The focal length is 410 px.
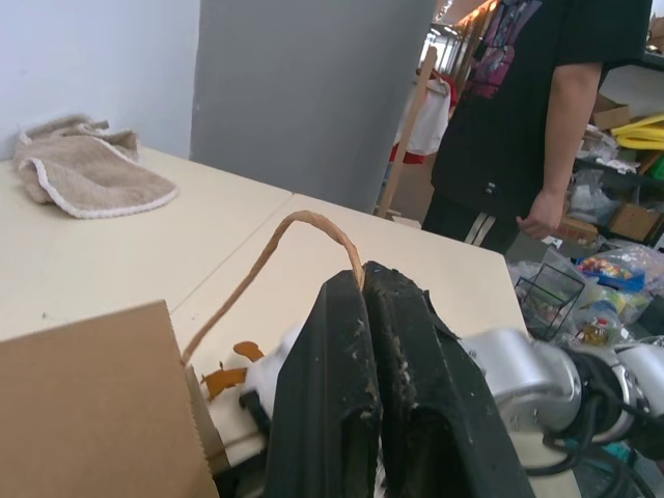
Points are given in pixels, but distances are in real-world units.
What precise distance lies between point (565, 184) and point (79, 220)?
896mm

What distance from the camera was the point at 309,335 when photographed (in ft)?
0.228

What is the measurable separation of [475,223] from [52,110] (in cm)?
90.2

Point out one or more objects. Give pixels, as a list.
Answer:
- tan cord handle (267, 252)

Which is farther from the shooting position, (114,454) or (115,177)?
(115,177)

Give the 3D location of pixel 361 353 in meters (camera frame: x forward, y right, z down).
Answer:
(0.063, 0.004, 0.016)

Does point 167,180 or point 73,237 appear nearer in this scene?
point 73,237

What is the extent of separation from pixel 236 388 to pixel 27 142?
500 mm

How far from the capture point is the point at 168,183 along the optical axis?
2.059 feet

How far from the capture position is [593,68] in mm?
810

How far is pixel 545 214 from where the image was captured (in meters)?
0.886

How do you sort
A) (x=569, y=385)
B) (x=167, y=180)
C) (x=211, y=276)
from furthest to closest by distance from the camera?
(x=167, y=180), (x=211, y=276), (x=569, y=385)

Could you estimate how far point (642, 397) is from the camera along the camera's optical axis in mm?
260

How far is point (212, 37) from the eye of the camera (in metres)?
0.938

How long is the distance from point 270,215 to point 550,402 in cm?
47.5

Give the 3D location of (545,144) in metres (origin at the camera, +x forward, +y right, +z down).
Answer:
(0.892, 0.460, -0.229)

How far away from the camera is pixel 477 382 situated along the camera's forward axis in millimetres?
63

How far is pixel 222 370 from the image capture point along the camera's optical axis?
32.2 cm
